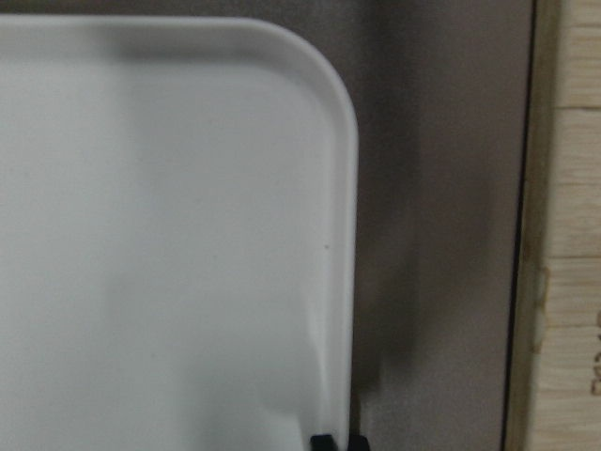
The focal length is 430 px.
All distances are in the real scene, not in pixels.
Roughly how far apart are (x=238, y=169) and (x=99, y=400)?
93 millimetres

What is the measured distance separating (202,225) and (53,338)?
6.4 centimetres

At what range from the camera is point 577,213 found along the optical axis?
0.132m

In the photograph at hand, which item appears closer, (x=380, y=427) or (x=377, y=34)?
(x=377, y=34)

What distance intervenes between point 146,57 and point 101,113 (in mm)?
22

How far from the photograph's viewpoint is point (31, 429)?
0.151 meters

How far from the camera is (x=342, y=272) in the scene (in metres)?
0.147

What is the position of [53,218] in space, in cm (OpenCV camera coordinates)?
(-8.0, -0.2, 14.0)

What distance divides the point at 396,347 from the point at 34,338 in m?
0.124

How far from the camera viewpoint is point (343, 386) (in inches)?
5.97

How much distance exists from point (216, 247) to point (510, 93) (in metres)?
0.109

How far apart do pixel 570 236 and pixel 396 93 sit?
70mm

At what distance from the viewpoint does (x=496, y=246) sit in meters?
0.150

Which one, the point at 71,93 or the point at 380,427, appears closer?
the point at 71,93

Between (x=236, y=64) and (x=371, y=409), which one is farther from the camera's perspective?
(x=371, y=409)

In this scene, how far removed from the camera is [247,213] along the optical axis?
14.2cm

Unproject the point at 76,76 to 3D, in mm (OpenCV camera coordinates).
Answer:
(-69, -45, 133)

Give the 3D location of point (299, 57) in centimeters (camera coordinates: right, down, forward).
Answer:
(-0.1, -5.2, 13.6)

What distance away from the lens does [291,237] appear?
0.144 meters

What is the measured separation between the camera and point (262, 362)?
149 mm

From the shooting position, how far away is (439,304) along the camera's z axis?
0.152 meters
